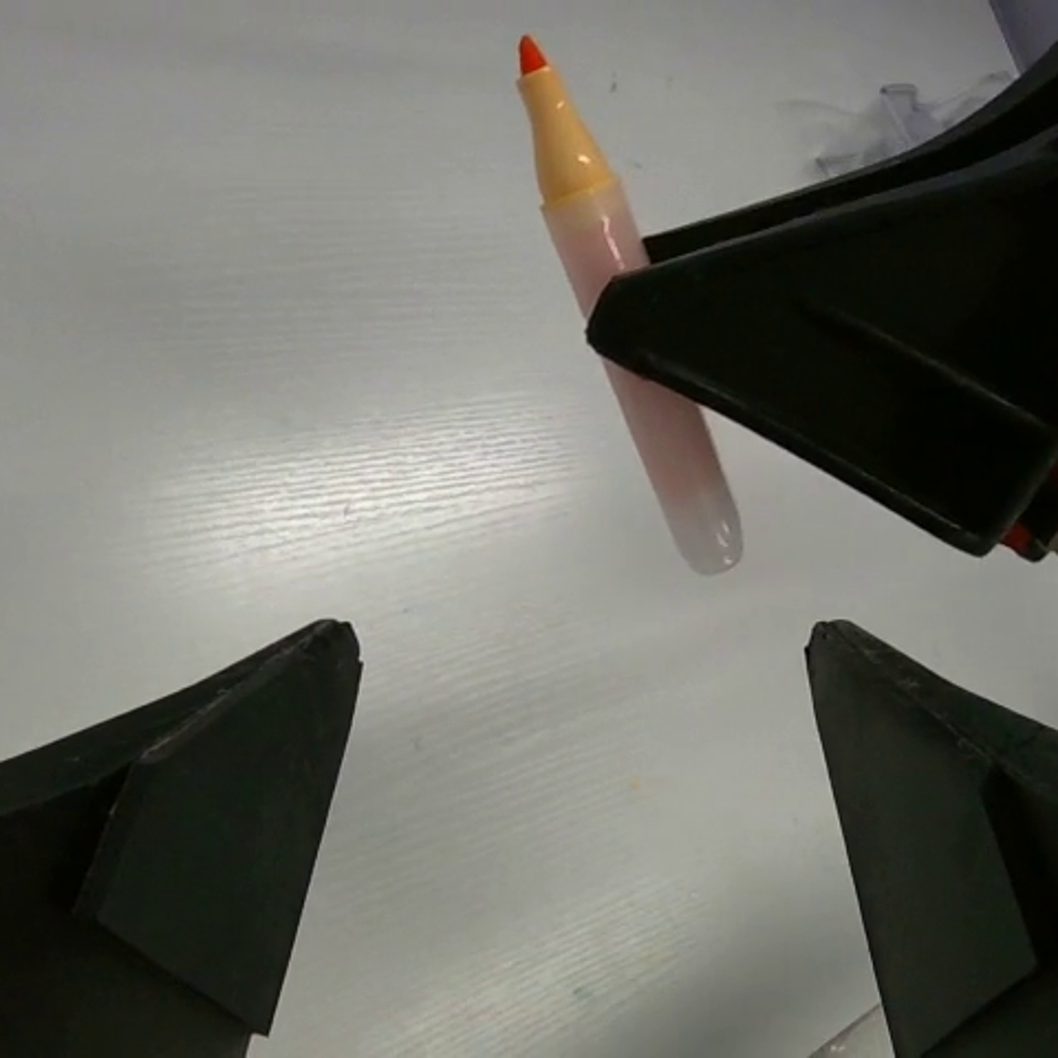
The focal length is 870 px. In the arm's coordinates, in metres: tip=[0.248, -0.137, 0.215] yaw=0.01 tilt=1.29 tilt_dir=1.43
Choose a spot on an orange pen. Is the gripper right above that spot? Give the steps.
Orange pen: pixel (591, 225)
Spot straight below the gripper: (337, 760)
Error right in the picture ≈ -0.010 m (measured in the arm's xy plane; from this camera angle, the point appears right of the landing spot)
Error up in the picture ≈ 0.066 m
Picture right, in the arm's axes = (cos(yaw), sin(yaw)) = (cos(0.01), sin(0.01)) = (1.000, 0.010)
Picture up, in the arm's axes = (-sin(yaw), cos(yaw)) = (-0.010, 1.000)
Move = error right × picture right + error up × picture up = -0.010 × (1.000, 0.010) + 0.066 × (-0.010, 1.000) = (-0.011, 0.066) m
Target = tip + move = (0.248, -0.137) + (-0.011, 0.066) = (0.237, -0.071) m
Length of the move = √((-0.011)² + 0.066²) = 0.067 m
Lined up (within 0.02 m)? 0.067 ≥ 0.02, so no
